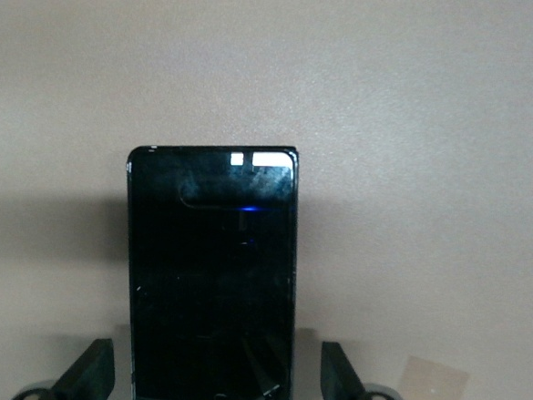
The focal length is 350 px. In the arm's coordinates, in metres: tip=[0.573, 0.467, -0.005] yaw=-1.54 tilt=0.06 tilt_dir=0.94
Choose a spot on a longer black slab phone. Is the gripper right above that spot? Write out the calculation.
Longer black slab phone: pixel (211, 210)
Where the gripper would land: (220, 348)
Gap right in the picture ≈ -0.001 m
Gap up in the picture ≈ 0.065 m
Picture right, in the arm's axes = (cos(yaw), sin(yaw)) = (cos(-1.54), sin(-1.54)) = (0.031, -1.000)
Picture up, in the arm's axes = (-sin(yaw), cos(yaw)) = (1.000, 0.031)
Move = gap right × picture right + gap up × picture up = -0.001 × (0.031, -1.000) + 0.065 × (1.000, 0.031) = (0.065, 0.003) m
Goal = tip + move = (0.573, 0.467) + (0.065, 0.003) = (0.638, 0.470) m
Length of the move = √(0.065² + 0.003²) = 0.065 m
Lined up (within 0.02 m)? 0.065 ≥ 0.02, so no
